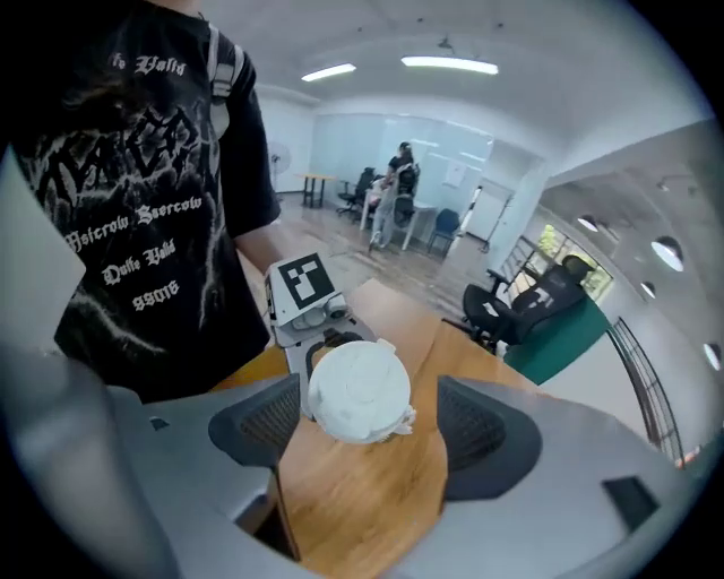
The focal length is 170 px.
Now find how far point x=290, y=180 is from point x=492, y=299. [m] Close to 5.42 metres.
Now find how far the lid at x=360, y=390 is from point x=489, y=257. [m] Close to 4.62 metres.
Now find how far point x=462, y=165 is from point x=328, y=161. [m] Close to 3.29 metres.
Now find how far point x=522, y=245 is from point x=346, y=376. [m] Close to 3.84 metres.
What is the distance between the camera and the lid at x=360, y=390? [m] It's 0.12 metres away.
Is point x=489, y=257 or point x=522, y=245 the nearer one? Point x=522, y=245 is nearer.
